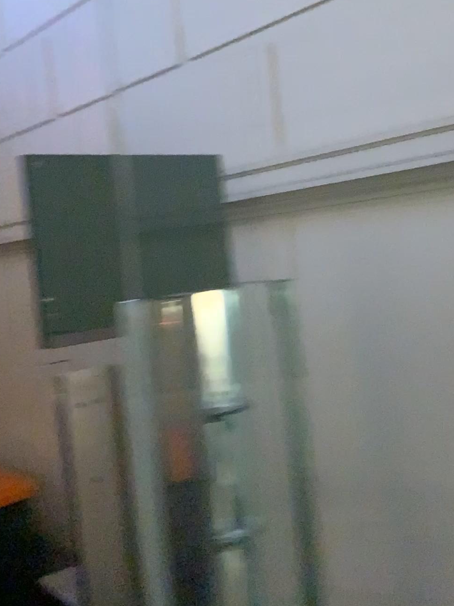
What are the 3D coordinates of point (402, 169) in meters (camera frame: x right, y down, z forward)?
(0.41, -0.32, 1.73)

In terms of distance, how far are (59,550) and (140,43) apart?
7.07ft

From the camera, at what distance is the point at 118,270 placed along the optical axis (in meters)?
1.67

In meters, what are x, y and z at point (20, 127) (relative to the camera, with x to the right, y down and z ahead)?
(-0.90, -0.77, 3.23)

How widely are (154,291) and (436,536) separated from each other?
37.6 inches

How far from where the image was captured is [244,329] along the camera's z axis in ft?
7.15

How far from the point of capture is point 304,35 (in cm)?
205

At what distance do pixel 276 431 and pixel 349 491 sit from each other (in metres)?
0.28

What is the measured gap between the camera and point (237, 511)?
2.26 m

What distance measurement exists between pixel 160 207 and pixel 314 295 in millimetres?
544

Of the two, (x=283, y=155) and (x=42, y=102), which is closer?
(x=283, y=155)

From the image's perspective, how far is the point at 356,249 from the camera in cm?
195

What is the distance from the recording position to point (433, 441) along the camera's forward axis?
6.05 feet

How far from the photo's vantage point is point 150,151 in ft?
8.20

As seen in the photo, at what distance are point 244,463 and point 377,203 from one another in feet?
2.80

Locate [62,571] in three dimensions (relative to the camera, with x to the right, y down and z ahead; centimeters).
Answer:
(-42, 68, 199)

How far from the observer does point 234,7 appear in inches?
86.1

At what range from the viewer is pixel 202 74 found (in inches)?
91.0

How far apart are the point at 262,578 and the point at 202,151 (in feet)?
4.22
